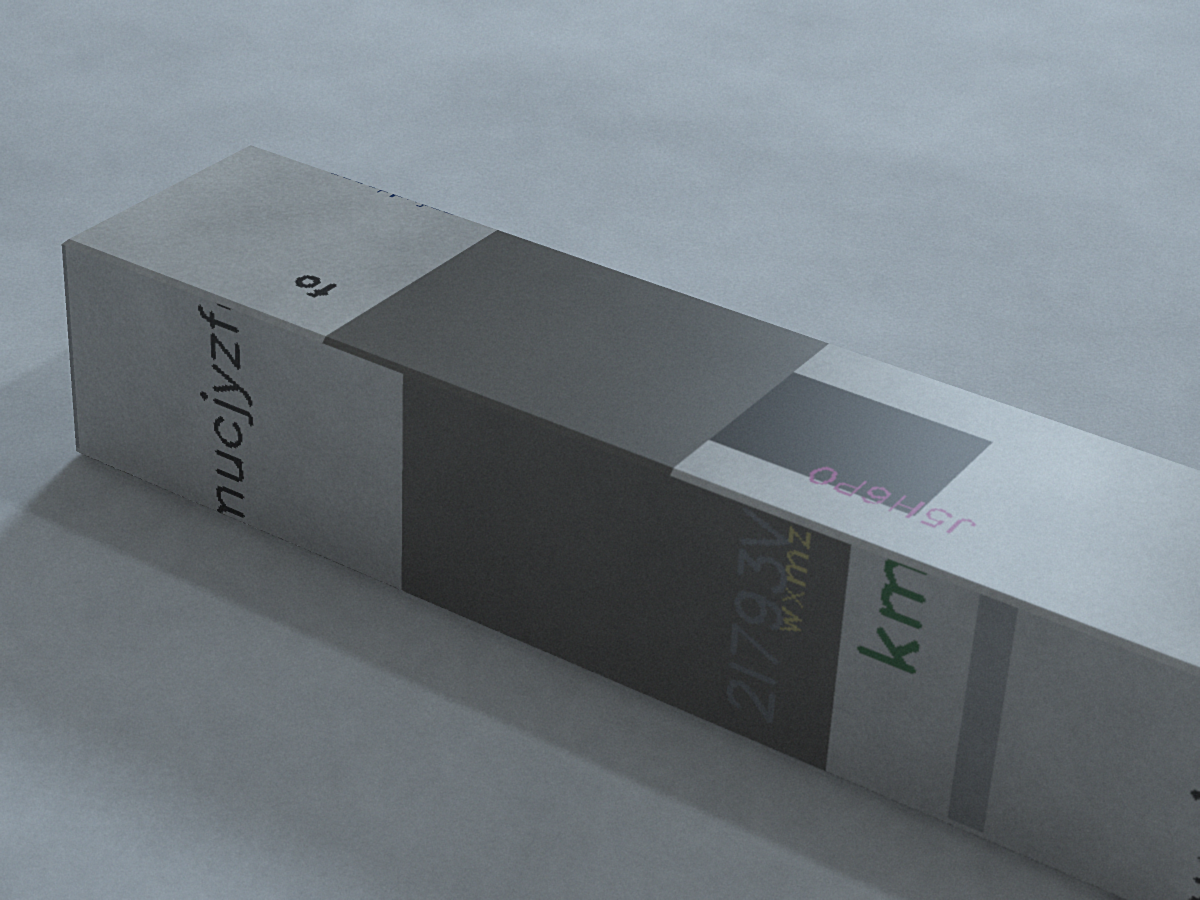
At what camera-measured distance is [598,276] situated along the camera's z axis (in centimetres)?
38.9

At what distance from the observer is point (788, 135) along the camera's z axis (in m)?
0.525

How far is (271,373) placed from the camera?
378 mm

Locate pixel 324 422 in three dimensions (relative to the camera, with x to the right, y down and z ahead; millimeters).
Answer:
(-39, -4, 376)

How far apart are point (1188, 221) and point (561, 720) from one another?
0.657ft

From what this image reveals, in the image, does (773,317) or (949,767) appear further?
(773,317)

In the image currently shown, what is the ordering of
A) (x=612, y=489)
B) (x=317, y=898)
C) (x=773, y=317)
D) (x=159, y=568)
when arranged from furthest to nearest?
(x=773, y=317) > (x=159, y=568) > (x=612, y=489) > (x=317, y=898)

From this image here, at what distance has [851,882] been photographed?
33.3cm

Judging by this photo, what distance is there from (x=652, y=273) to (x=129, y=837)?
17.4 centimetres

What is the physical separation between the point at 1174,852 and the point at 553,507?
0.094 metres

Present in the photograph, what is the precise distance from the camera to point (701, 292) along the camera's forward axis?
46.7 cm

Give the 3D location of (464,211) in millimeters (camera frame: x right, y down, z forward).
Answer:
(-25, -44, 490)

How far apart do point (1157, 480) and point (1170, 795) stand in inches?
1.83

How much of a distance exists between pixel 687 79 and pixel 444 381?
20.2cm

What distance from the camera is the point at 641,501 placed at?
349 mm

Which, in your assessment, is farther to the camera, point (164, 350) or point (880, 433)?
point (164, 350)

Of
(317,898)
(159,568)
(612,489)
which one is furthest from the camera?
(159,568)

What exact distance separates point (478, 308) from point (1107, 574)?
0.102m

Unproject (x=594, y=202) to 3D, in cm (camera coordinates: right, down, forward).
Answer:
(-0.1, -4.7, 49.6)

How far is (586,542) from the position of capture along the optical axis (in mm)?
357

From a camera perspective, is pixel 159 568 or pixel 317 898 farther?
pixel 159 568

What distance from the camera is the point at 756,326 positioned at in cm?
37.8

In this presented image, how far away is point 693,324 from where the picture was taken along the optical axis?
0.378m
